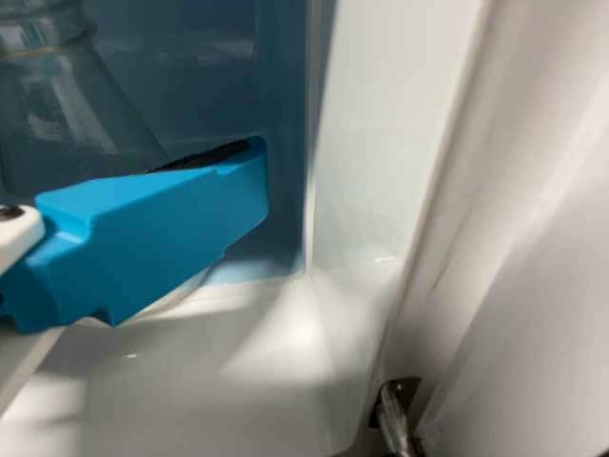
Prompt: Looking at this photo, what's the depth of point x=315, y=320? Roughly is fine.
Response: 180 mm

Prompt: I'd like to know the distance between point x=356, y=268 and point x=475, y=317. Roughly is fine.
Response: 37 mm

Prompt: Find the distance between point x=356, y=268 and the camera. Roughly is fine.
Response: 113 mm

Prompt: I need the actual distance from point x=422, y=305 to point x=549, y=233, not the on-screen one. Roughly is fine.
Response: 35 mm

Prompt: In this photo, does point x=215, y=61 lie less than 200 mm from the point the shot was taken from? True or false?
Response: false

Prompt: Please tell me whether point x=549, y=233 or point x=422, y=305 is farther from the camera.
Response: point x=422, y=305

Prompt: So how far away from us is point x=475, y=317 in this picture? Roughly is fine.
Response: 82 mm

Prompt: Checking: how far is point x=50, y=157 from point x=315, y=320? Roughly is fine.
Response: 118 mm

